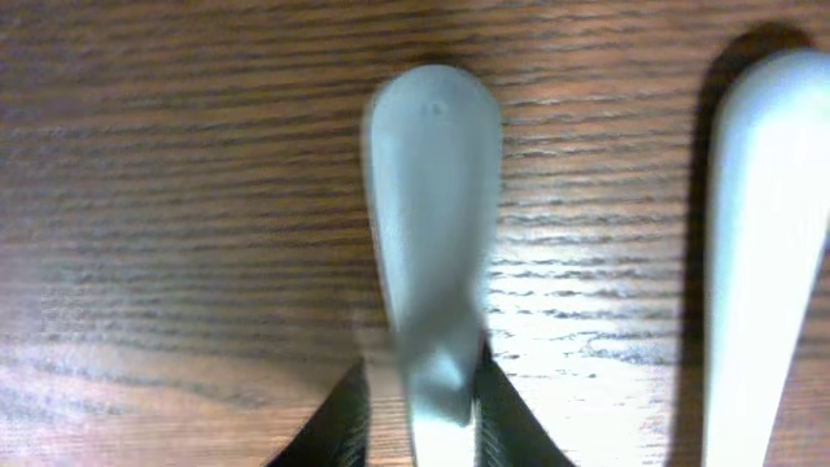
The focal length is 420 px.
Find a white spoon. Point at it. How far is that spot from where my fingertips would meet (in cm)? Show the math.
Where the fingertips would meet: at (410, 386), depth ≈ 9.5 cm
White spoon: at (770, 144), depth ≈ 7.0 cm
Ahead = object depth − fingertip depth = 7.0 − 9.5 = -2.5 cm
Right of the fingertips ≈ 6.0 cm
Down from the fingertips ≈ -4.9 cm
Distance = √(ahead² + right² + down²) = √((-2.5)² + 6.0² + (-4.9)²) = 8.1 cm
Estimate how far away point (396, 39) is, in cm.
7.0
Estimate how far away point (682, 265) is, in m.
0.087
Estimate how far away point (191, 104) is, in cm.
7.3
